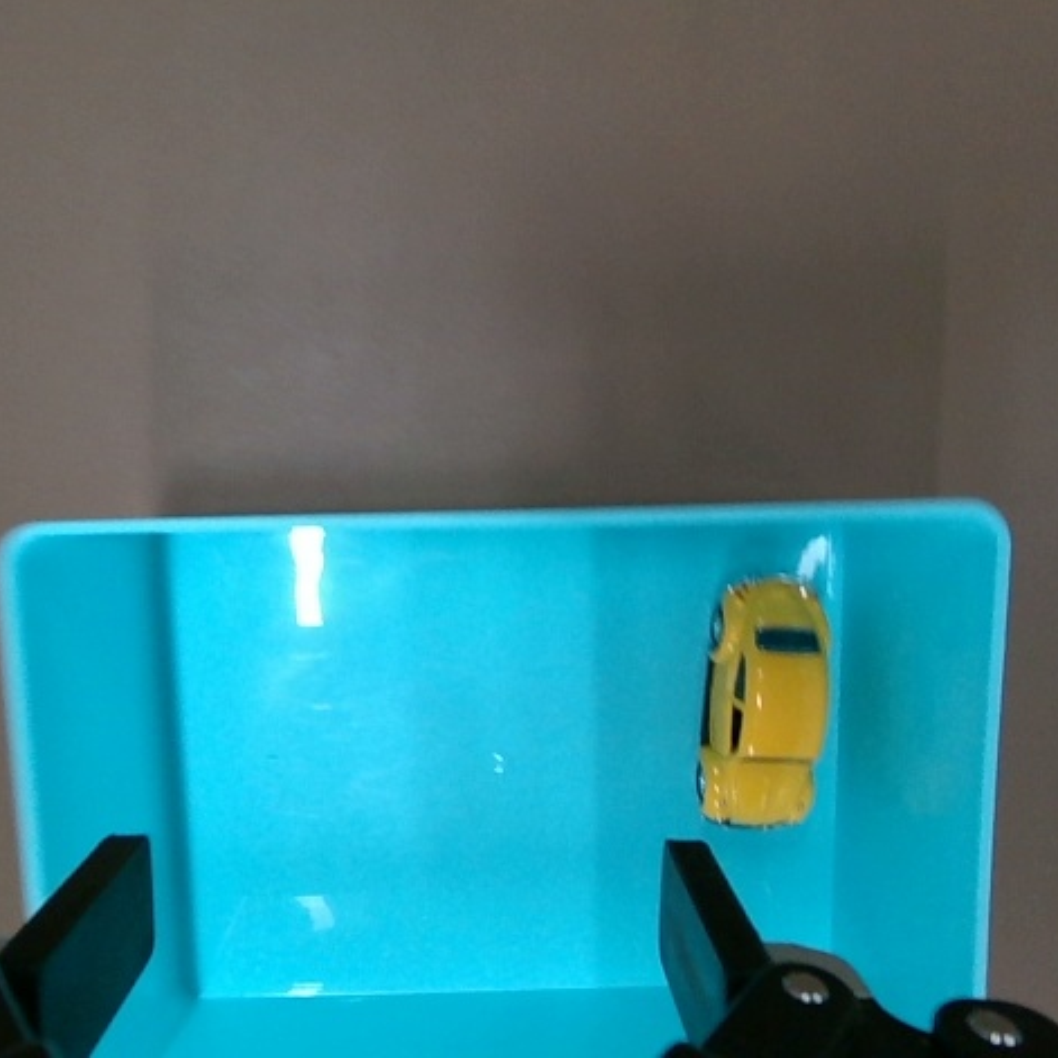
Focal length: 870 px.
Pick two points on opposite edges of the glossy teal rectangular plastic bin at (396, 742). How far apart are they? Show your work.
Physical size: about 31.3 cm
Opposite edges: (17, 797), (994, 774)
Apparent size = sqrt((994 - 17)^2 + (797 - 774)^2) = 977 px
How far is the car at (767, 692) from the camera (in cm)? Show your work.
Physical size: about 9.4 cm
Opposite edges: (755, 825), (778, 579)
Apparent size = sqrt((778 - 755)^2 + (825 - 579)^2) = 247 px
Depth = focal length * physical size / apparent size = 870 * 9.4 / 247 = 33.1 cm
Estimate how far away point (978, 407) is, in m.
0.36
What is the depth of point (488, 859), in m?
0.39
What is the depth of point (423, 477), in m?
0.37
